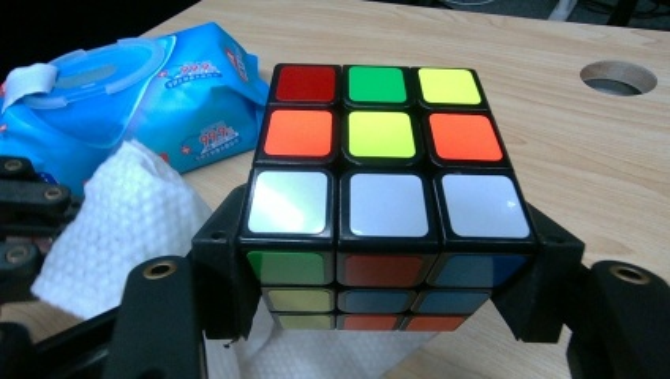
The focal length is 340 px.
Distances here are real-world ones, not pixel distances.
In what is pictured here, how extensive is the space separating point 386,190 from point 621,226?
19.1cm

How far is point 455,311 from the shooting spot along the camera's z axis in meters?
0.091

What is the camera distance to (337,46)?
1.225 ft

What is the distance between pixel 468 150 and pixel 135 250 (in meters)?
0.095

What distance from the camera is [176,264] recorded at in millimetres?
67

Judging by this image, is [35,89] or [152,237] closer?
[152,237]

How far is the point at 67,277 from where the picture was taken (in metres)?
0.098

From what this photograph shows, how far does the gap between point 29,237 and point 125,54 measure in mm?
199

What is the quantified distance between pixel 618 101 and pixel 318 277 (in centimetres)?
29.2

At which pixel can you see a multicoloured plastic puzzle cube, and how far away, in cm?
(380, 182), 7.4 cm

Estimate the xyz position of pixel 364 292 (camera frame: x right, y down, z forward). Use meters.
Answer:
(0.007, 0.025, 0.082)

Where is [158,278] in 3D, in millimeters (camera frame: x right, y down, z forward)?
(-32, 16, 63)

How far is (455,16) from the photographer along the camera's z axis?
1.243 feet

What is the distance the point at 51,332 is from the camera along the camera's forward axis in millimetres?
200

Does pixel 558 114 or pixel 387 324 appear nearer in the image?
pixel 387 324

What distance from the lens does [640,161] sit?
216 millimetres

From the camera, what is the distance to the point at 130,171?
0.107 m

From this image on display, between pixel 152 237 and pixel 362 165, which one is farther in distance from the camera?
pixel 152 237
